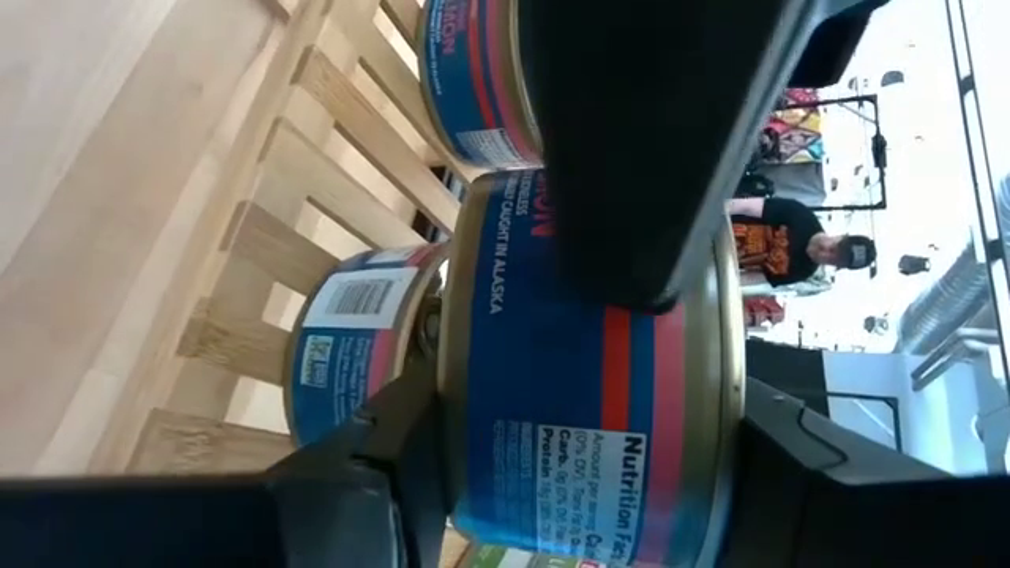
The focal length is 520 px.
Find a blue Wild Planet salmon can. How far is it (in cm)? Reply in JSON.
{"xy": [591, 388], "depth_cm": 7.5}
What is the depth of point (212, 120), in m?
0.300
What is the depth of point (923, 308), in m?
3.346
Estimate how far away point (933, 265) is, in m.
3.305
